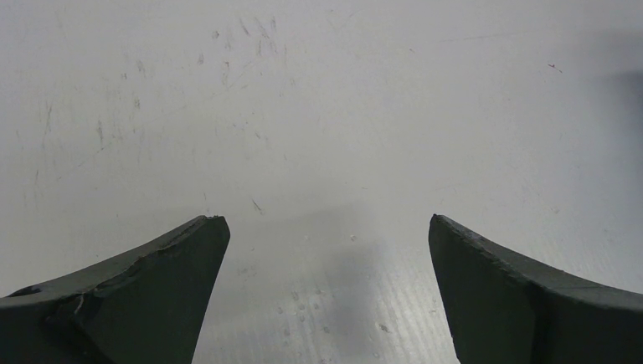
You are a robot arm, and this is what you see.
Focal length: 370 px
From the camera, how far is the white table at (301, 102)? 0.228m
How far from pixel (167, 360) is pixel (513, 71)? 0.278m
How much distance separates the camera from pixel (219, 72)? 0.228m
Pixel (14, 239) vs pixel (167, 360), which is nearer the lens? Pixel (167, 360)
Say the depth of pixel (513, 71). 0.263m
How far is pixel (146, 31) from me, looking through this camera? 0.232m
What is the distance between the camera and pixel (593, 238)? 0.220m
